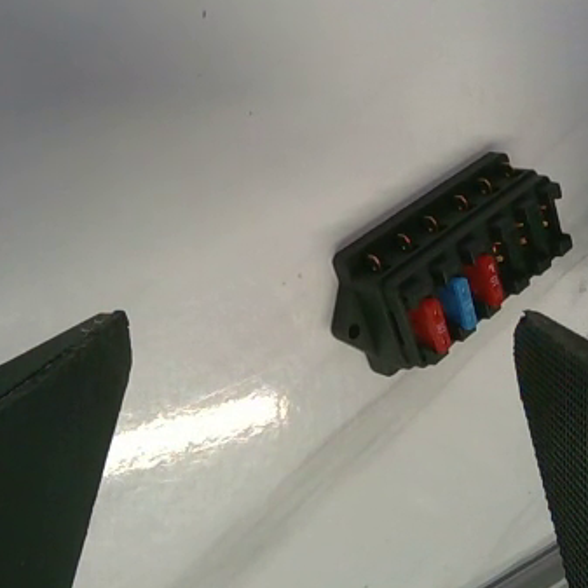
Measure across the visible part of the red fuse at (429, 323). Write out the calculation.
Physical span ≈ 1.9 cm
Opposite edges: (422, 301), (439, 353)
Span in the image = sqrt((439 - 422)^2 + (353 - 301)^2) = 55 px
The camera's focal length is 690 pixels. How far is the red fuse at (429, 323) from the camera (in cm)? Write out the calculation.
Depth = focal length * physical span / span in the image = 690 * 1.9 / 55 = 23.8 cm
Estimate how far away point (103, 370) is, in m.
0.14
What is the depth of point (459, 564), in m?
0.31
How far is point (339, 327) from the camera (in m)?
0.24
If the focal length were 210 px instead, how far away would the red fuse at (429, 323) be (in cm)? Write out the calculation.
Depth = focal length * physical span / span in the image = 210 * 1.9 / 55 = 7.3 cm
